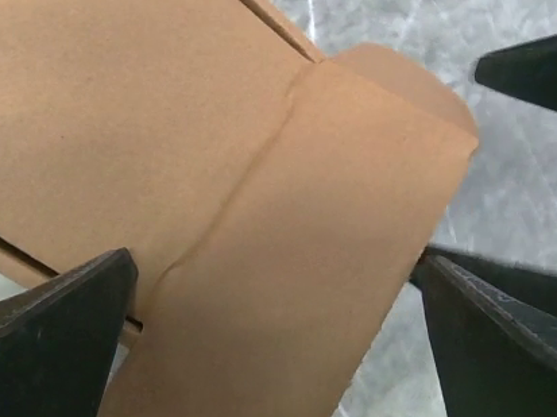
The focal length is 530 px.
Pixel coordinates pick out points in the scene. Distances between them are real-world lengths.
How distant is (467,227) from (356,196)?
165 millimetres

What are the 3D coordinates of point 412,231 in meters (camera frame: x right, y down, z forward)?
(0.040, 0.007, 0.158)

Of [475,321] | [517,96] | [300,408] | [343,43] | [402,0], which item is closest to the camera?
[475,321]

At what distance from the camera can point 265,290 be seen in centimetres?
15.4

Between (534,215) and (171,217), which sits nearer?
(171,217)

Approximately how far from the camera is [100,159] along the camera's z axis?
0.15 m

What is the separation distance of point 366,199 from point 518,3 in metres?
0.28

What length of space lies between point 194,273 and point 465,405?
81 millimetres

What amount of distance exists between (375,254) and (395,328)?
12.3 centimetres

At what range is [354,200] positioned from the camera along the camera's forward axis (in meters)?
0.16

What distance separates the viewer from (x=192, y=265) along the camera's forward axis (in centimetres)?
15.6

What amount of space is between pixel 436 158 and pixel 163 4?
0.320 ft

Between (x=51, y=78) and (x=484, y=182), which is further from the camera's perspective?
(x=484, y=182)

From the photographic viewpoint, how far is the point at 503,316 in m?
0.10

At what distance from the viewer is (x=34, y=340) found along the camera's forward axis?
10.0 cm

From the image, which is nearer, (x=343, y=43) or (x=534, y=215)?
(x=343, y=43)

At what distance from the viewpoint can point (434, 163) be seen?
16.3 centimetres

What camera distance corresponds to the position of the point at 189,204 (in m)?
0.16

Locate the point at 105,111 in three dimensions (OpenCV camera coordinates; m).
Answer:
(-0.051, -0.029, 0.156)

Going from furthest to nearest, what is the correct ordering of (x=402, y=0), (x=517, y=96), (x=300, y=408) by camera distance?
1. (x=402, y=0)
2. (x=517, y=96)
3. (x=300, y=408)

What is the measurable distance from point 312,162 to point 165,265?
54mm

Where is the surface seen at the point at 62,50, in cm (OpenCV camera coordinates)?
(-6.3, -4.6, 15.5)

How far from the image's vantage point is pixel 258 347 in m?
0.15
